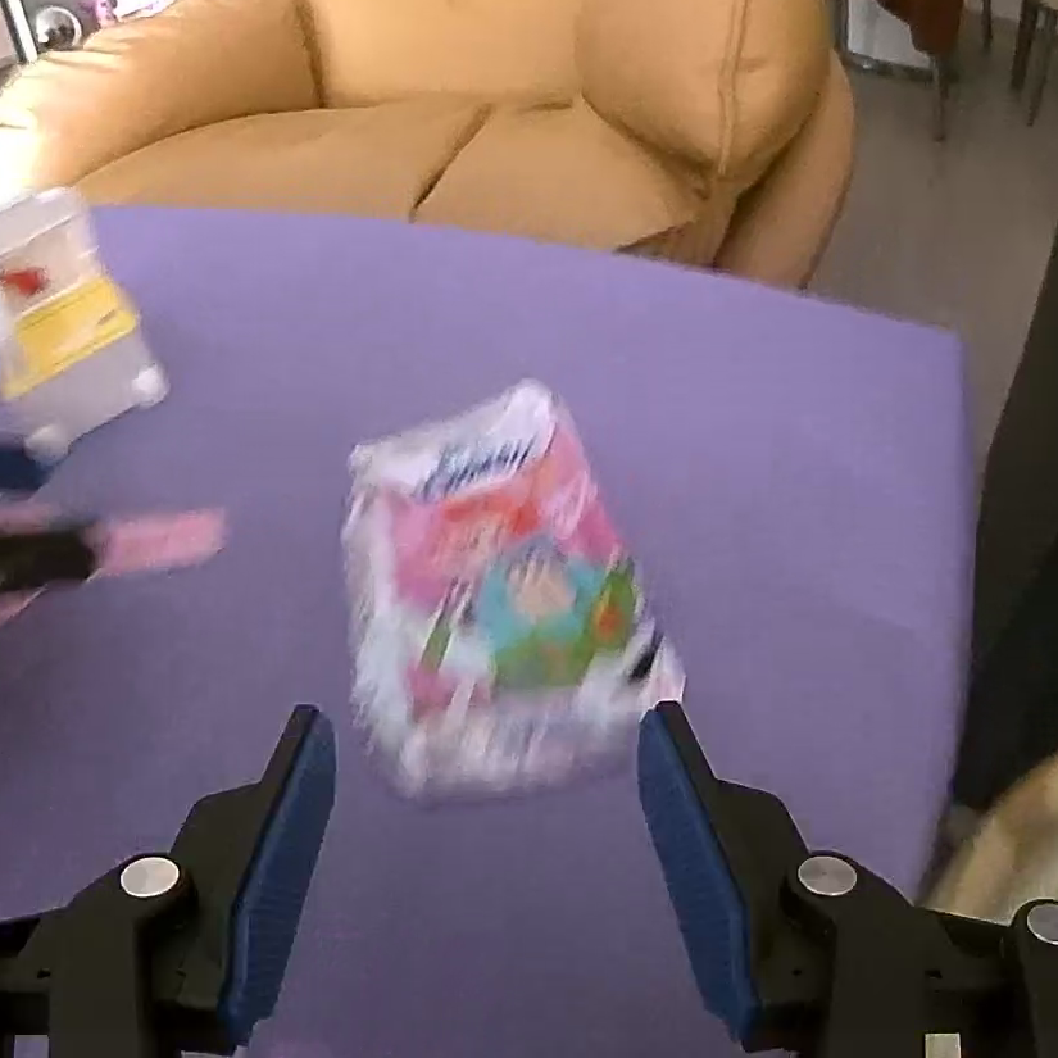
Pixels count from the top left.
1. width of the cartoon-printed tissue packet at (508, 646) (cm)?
I'd say 6.6 cm.
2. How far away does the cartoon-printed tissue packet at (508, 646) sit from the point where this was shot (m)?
The cartoon-printed tissue packet at (508, 646) sits about 0.169 m away.
